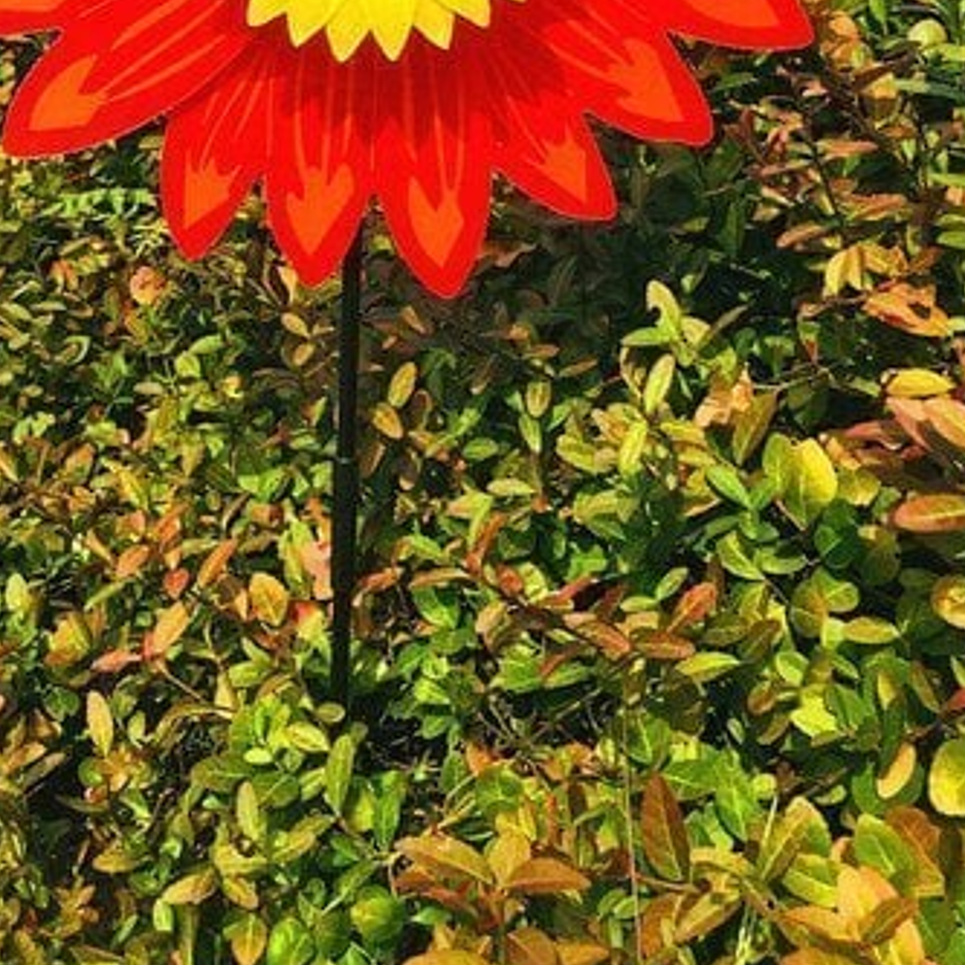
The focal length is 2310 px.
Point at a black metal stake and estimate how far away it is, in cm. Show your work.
Position in the image: (343, 479)
Opposite edges: (343, 705), (360, 224)
Size in the image = √((360 − 343)² + (705 − 224)²) = 481 px
Real size ≈ 19.5 cm
Depth = focal length × real size ÷ size in the image = 2310 × 19.5 ÷ 481 = 93.6 cm
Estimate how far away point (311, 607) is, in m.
1.017
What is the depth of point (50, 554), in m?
1.118
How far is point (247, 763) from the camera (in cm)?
95.7
